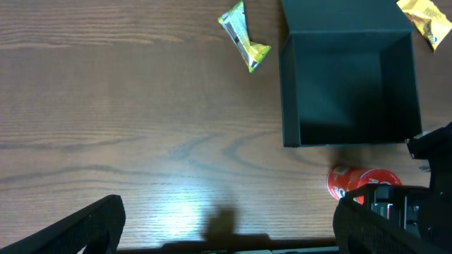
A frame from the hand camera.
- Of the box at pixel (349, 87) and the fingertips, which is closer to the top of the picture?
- The box at pixel (349, 87)
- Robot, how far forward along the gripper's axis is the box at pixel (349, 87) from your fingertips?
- Roughly 35.3 cm
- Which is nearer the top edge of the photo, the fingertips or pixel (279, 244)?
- The fingertips
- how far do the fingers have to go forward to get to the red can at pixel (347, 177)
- Roughly 21.4 cm
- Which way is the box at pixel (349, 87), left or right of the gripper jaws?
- Right
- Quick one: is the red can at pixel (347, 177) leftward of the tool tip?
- No
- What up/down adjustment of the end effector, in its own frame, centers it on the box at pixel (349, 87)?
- Down by 5.1 cm
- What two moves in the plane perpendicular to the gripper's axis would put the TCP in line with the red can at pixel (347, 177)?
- Right by 18.6 cm and down by 15.4 cm
